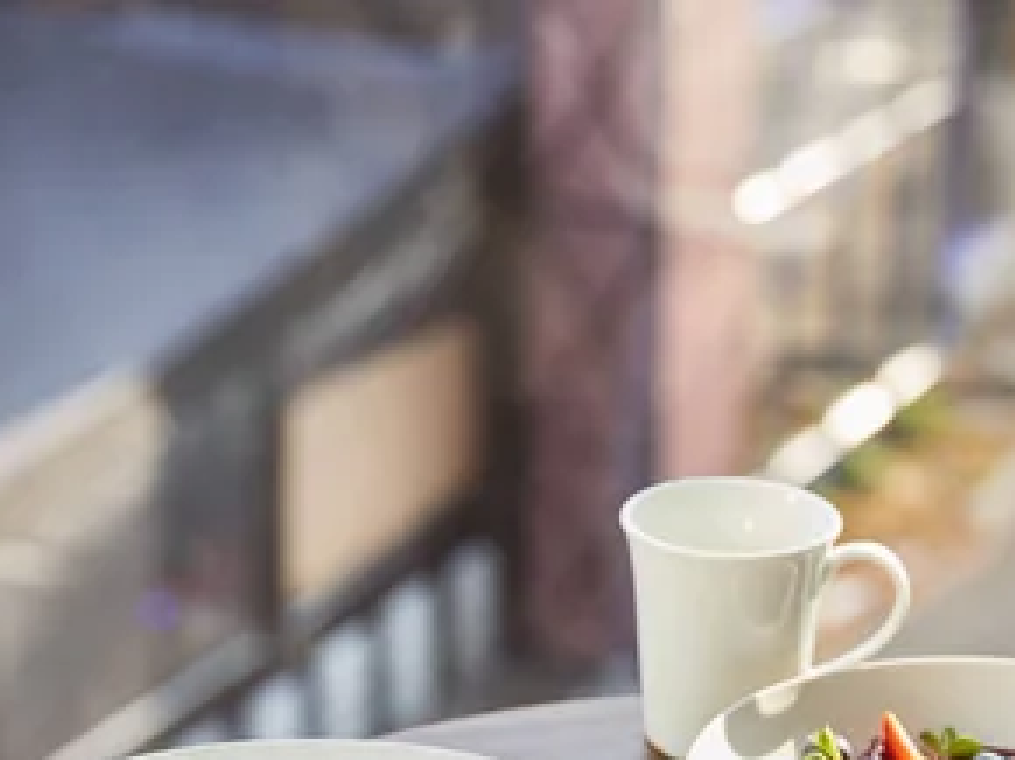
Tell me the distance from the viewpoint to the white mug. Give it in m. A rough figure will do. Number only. 1.4
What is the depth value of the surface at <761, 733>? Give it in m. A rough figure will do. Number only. 1.4
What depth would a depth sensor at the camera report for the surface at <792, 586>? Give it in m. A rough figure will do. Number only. 1.4
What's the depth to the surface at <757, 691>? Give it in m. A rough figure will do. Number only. 1.5
